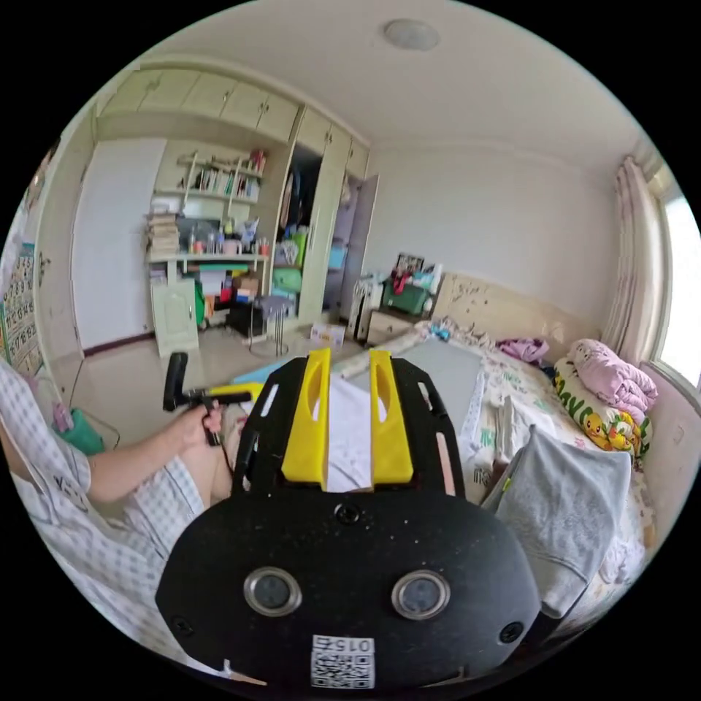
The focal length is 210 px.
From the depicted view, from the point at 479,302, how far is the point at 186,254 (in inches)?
131.07

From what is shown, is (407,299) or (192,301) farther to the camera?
(407,299)

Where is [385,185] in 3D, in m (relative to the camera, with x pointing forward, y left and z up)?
(2.571, -0.521, 2.673)

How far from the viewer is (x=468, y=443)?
1.965 feet

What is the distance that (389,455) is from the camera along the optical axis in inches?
2.53

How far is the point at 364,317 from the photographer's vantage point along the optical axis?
8.925 feet

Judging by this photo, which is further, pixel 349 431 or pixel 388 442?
pixel 349 431

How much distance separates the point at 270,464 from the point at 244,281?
2696 millimetres

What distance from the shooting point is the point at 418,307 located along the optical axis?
2504 millimetres

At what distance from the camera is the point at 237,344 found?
7.525 feet

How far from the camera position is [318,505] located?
0.046 meters

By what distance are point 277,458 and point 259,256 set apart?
2.629 metres

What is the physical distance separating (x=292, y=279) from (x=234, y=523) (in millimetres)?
2945

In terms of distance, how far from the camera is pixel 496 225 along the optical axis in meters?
1.939

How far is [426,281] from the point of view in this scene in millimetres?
2375

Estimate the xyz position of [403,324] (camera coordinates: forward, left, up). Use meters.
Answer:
(2.336, -0.588, 0.356)

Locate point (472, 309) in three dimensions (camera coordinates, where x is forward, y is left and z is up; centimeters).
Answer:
(231.8, -151.0, 57.1)

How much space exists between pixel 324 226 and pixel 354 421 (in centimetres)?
286.7

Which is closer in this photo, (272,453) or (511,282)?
(272,453)

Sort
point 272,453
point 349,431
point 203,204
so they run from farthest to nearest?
point 203,204 > point 349,431 > point 272,453

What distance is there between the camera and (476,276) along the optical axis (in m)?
2.254

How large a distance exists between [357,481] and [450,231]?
2.994m

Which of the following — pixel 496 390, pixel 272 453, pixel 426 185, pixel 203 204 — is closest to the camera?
pixel 272 453
